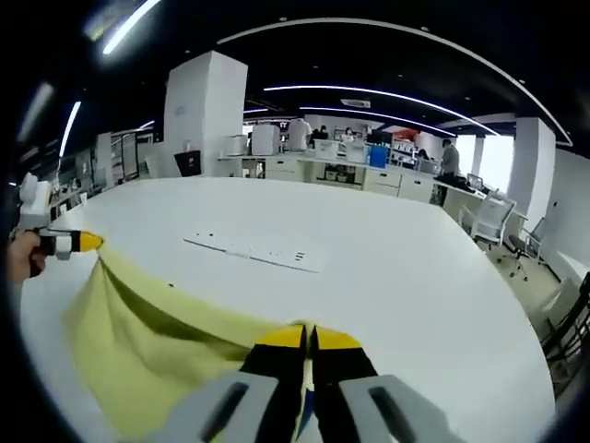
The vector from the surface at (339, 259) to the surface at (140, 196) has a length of 1.0 m.
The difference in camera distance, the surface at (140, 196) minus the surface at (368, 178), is -1.3 m.
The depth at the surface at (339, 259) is 0.3 m.
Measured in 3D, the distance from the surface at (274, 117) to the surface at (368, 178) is 5.1 m.
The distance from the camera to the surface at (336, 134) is 5.6 m.
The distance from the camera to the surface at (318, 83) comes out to 3.6 m.
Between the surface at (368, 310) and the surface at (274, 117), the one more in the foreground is the surface at (368, 310).
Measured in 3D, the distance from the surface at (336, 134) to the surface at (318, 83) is 2.1 m.
